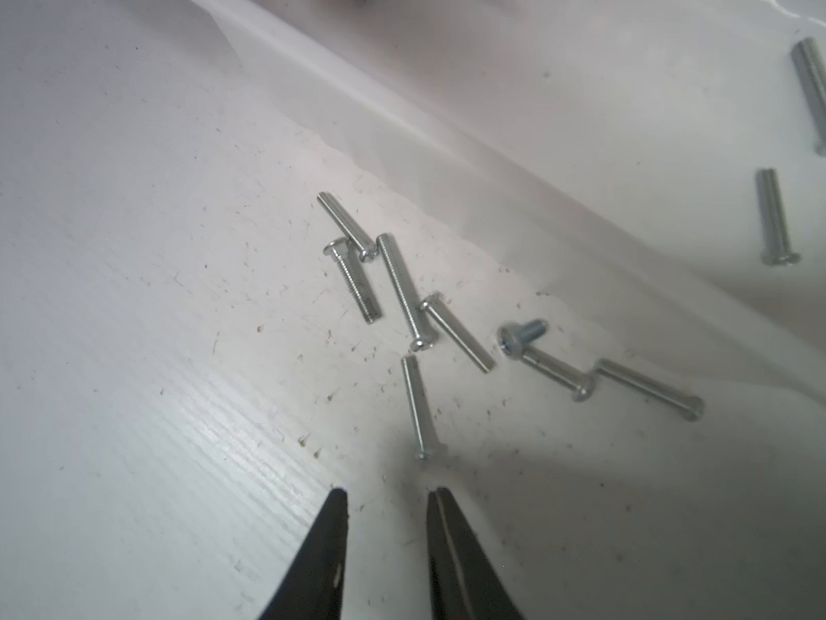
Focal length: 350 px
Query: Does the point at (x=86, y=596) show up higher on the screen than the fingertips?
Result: no
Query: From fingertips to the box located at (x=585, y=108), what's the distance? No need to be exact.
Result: 15 cm
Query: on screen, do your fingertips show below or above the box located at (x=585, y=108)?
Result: below
